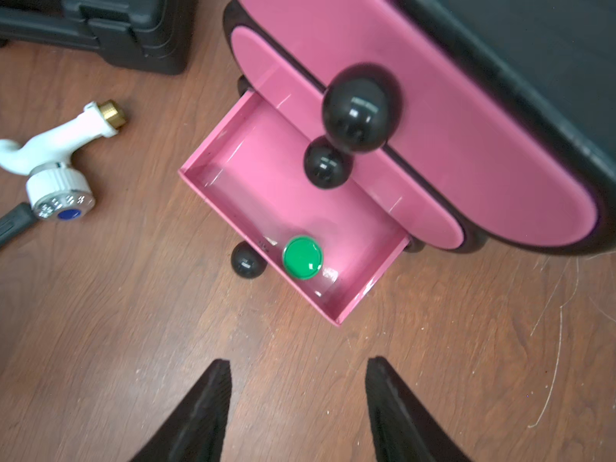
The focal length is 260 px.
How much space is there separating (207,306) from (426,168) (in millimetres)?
208

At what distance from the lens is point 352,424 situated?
24.2 centimetres

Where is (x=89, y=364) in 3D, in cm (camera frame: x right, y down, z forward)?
(-18.9, 10.8, 22.1)

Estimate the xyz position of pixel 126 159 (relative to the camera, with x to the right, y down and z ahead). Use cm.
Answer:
(-16.9, -6.2, 23.6)

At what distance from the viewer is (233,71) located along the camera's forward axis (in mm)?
253

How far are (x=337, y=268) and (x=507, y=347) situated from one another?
0.19 m

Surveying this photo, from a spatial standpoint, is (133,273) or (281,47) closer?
(281,47)

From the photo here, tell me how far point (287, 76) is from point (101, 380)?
27.2cm

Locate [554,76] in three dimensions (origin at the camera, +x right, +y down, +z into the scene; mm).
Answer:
(70, -41, 74)

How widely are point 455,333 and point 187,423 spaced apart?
0.27 m

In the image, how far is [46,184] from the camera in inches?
7.65

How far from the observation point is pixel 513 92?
0.07m

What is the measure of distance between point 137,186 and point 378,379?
24.8 centimetres

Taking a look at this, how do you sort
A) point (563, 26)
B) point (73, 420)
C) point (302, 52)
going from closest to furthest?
point (563, 26) → point (302, 52) → point (73, 420)

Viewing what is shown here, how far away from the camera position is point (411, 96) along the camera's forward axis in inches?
3.83

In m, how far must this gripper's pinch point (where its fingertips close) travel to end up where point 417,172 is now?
0.10

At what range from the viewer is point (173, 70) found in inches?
9.15

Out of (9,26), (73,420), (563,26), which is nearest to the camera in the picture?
(563,26)

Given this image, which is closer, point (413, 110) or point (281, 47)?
point (413, 110)

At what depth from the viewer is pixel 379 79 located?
94 mm

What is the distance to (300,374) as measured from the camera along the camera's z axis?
240mm

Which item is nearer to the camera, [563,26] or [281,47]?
[563,26]

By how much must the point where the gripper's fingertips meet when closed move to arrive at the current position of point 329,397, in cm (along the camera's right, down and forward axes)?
(2.1, 9.4, 14.6)

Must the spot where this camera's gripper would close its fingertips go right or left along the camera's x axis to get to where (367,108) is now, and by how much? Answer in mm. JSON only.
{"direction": "right", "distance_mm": 23}

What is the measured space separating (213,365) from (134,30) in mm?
235

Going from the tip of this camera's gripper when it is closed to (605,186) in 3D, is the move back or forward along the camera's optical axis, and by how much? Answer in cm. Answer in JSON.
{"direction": "back", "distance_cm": 1.9}

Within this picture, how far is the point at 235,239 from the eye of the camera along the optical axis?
24.2cm
